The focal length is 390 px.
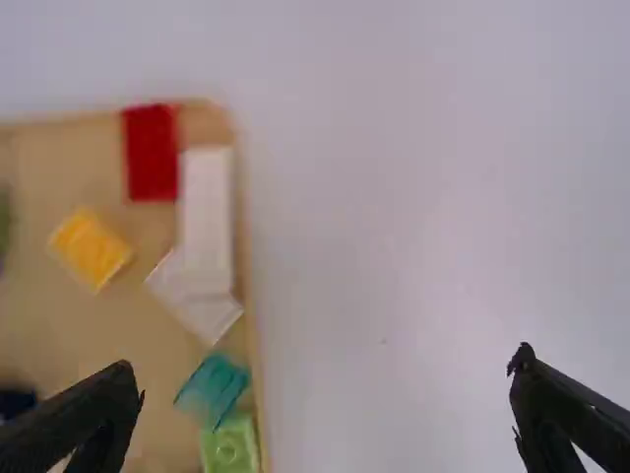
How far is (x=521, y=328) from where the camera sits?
0.262 m

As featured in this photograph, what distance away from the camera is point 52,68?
11.14 inches

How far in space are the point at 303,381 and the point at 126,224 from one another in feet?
0.550

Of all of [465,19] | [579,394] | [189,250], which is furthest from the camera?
[465,19]

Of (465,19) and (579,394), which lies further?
(465,19)

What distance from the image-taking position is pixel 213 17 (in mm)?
279

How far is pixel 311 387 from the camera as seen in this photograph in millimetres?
266

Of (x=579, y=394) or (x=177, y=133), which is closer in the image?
(x=579, y=394)

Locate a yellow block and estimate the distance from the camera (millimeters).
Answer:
(92,247), 253 millimeters

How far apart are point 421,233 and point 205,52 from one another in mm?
204

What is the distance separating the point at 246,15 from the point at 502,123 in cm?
20.0

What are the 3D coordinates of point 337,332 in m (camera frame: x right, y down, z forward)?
(0.009, 0.064, 0.267)

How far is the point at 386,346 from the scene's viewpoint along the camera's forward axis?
26.6cm

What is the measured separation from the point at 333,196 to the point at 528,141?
142 mm

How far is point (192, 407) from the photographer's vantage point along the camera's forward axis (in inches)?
10.11

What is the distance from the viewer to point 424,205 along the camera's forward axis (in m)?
0.268

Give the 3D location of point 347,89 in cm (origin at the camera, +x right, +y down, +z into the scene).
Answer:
(1.7, -10.8, 27.3)

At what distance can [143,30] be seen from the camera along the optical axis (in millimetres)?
281
